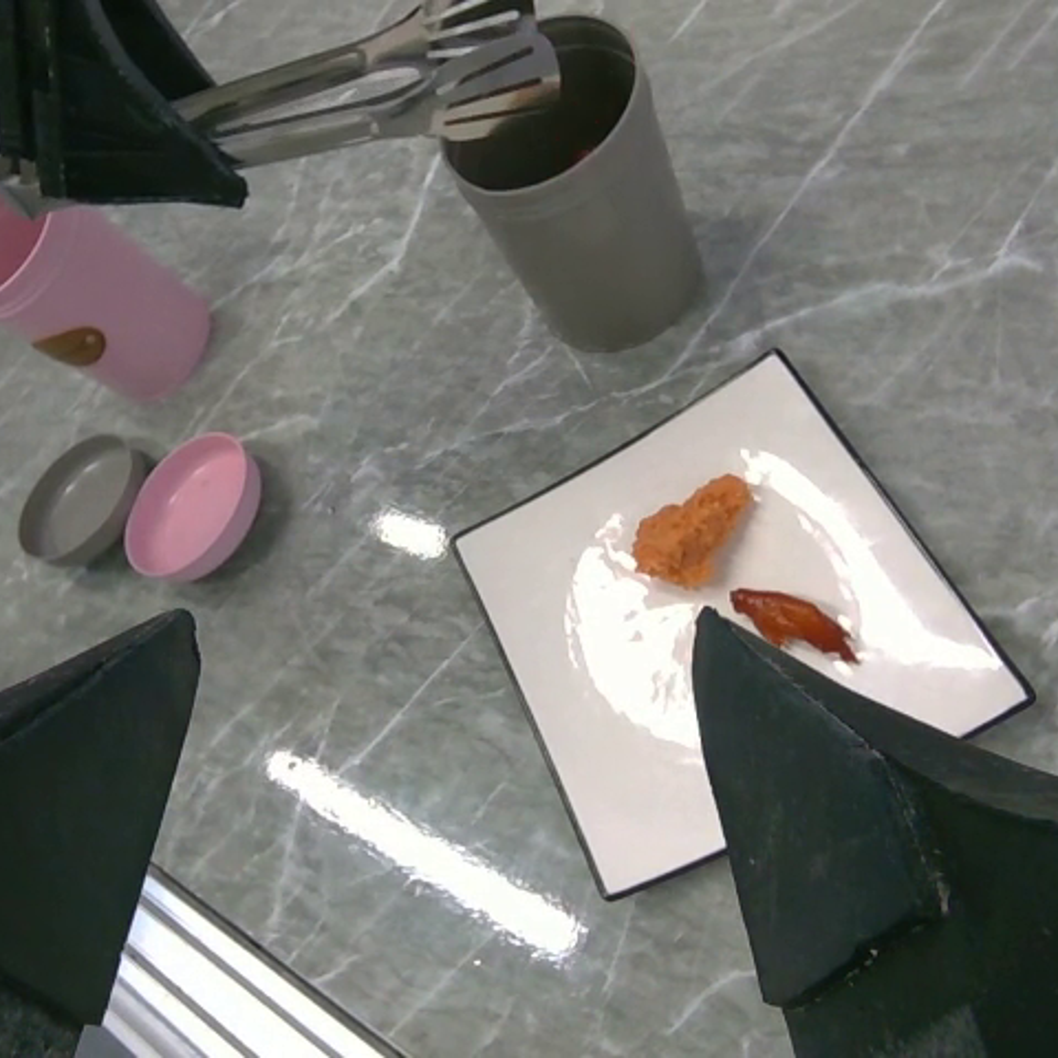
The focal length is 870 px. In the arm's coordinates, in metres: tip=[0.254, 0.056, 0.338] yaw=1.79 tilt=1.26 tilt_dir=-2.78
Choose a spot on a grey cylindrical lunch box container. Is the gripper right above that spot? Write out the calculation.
Grey cylindrical lunch box container: pixel (600, 210)
Where the gripper would land: (735, 775)
Gap right in the image ≈ -0.020 m
Gap up in the image ≈ 0.258 m
Image right, in the arm's axes = (cos(yaw), sin(yaw)) = (cos(1.79), sin(1.79)) = (-0.217, 0.976)
Image up, in the arm's axes = (-sin(yaw), cos(yaw)) = (-0.976, -0.217)
Move = gap right × image right + gap up × image up = -0.020 × (-0.217, 0.976) + 0.258 × (-0.976, -0.217) = (-0.247, -0.076) m
Target = tip + move = (0.254, 0.056) + (-0.247, -0.076) = (0.007, -0.020) m
Distance to move = √((-0.247)² + (-0.076)²) = 0.258 m
Lined up (within 0.02 m)? 0.258 ≥ 0.02, so no
